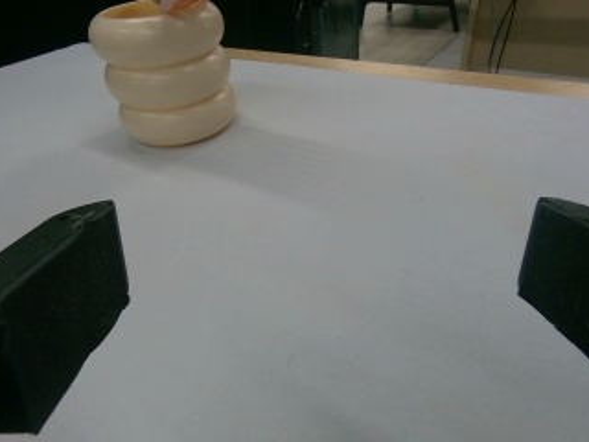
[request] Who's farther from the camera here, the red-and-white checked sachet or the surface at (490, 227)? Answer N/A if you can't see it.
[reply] N/A
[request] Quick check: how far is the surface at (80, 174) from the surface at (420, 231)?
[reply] roughly 26.2 centimeters
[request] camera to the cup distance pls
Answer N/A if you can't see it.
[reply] The depth is 29.8 centimeters.
